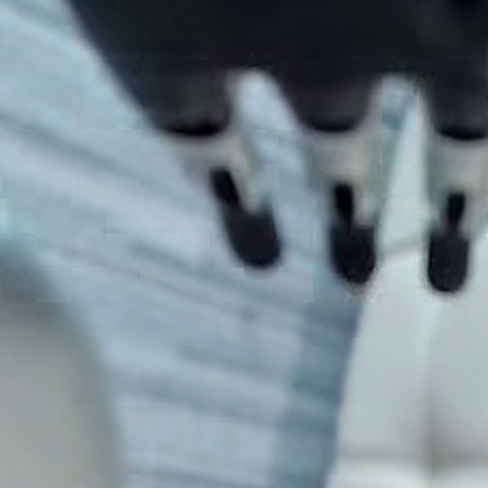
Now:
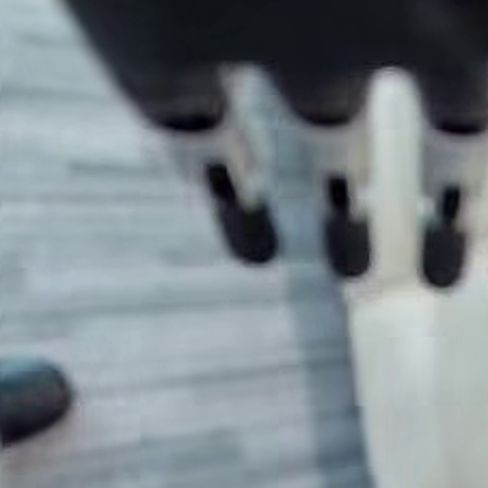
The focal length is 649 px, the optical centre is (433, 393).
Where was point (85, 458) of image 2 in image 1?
out of view
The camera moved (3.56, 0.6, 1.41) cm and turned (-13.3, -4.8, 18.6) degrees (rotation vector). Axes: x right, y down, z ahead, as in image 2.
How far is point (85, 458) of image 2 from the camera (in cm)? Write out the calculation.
Same point in image 1: out of view, so can't triangulate
Depth by eye ≈ 54.5 cm
